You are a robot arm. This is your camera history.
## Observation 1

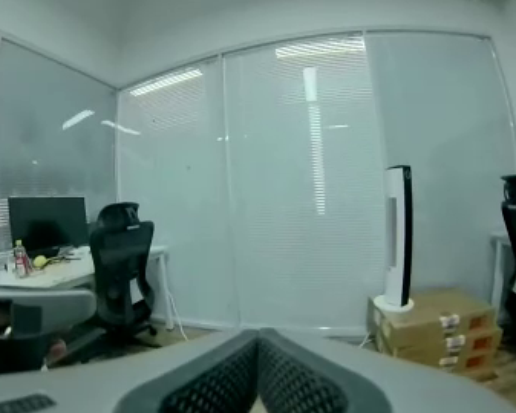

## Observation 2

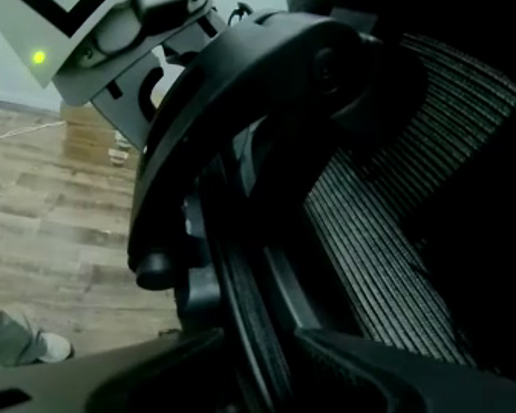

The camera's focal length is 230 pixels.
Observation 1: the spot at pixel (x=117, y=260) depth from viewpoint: 1.26 m
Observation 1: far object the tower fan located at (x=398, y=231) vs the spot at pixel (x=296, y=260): The spot at pixel (x=296, y=260)
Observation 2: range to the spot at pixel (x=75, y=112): 1.03 m
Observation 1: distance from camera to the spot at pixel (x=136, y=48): 1.99 m
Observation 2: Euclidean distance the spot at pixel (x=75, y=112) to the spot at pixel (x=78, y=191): 0.44 m
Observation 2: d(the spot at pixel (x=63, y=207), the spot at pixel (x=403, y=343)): 1.48 m
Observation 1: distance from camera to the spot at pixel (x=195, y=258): 1.87 m
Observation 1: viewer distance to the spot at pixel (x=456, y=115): 1.37 m
